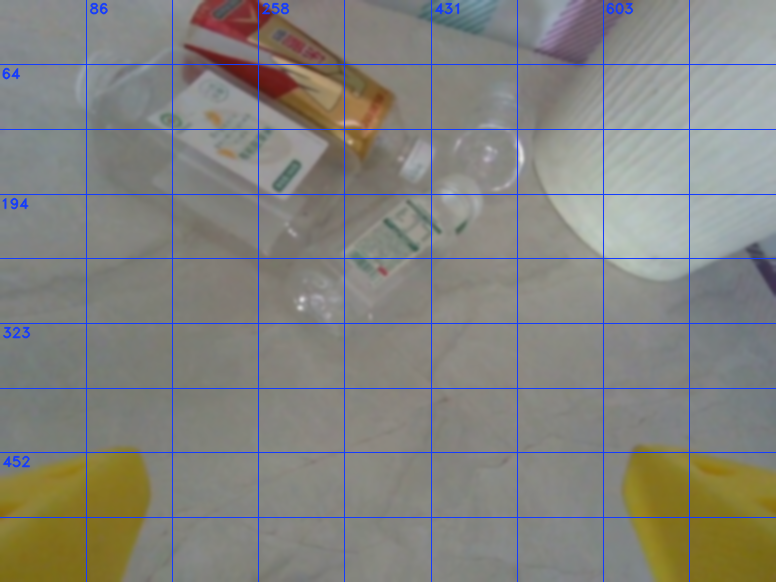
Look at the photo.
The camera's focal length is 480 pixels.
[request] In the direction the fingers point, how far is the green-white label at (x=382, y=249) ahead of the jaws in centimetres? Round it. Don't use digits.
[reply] eighteen centimetres
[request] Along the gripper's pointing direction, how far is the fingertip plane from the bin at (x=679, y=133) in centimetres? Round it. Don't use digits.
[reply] twenty-nine centimetres
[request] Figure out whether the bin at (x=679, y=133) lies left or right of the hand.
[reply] right
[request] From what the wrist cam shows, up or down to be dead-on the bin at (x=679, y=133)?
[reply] up
